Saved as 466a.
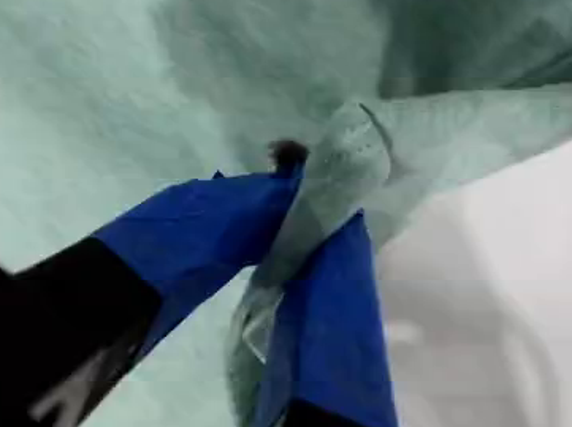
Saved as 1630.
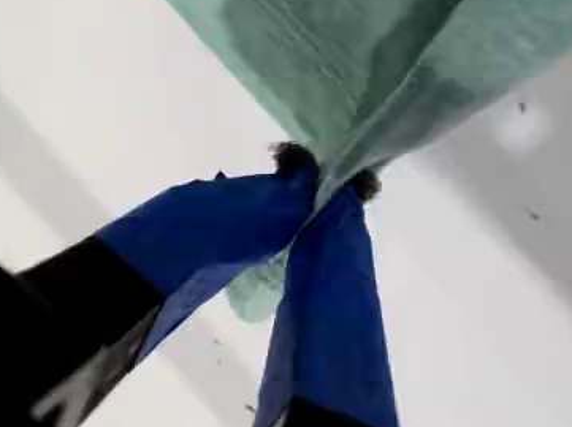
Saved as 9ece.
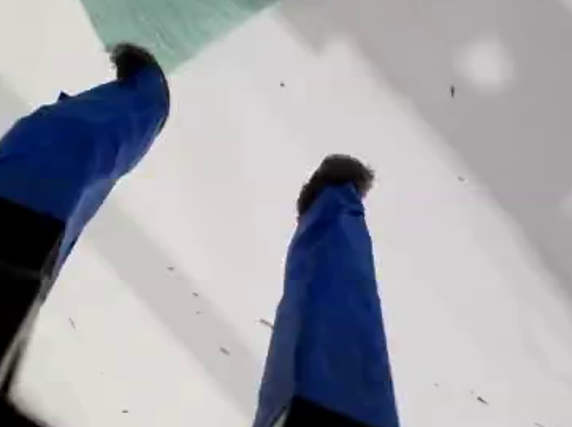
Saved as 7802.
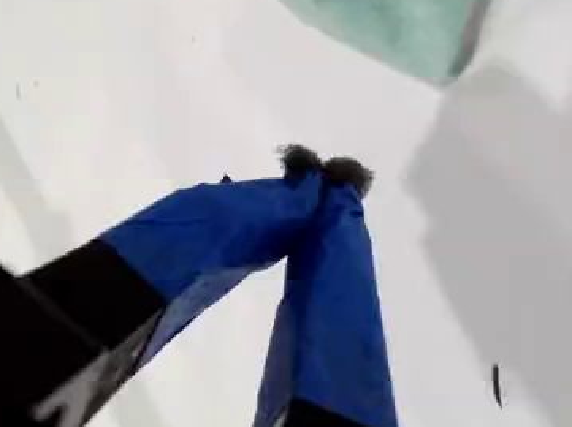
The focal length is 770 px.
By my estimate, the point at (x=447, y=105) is 23.2 centimetres from the camera.
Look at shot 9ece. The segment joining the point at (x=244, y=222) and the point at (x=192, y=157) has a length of 2.9 centimetres.
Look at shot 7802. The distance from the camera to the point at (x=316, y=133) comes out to 27.1 centimetres.
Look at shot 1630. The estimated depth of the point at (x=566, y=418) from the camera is 20.7 centimetres.
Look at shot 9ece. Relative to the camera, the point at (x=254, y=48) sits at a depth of 23.1 centimetres.
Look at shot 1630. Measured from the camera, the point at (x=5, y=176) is 27.6 centimetres away.
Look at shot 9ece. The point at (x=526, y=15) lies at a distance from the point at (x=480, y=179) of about 4.9 centimetres.
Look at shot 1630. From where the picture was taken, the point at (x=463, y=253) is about 19.6 centimetres away.
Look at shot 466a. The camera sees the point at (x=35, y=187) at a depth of 30.5 centimetres.
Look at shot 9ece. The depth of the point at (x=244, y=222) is 27.1 centimetres.
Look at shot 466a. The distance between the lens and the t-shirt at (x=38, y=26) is 27.9 centimetres.
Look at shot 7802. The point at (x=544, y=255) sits 21.6 centimetres from the camera.
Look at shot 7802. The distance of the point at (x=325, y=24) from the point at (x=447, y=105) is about 5.4 centimetres.
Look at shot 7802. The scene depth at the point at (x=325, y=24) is 25.9 centimetres.
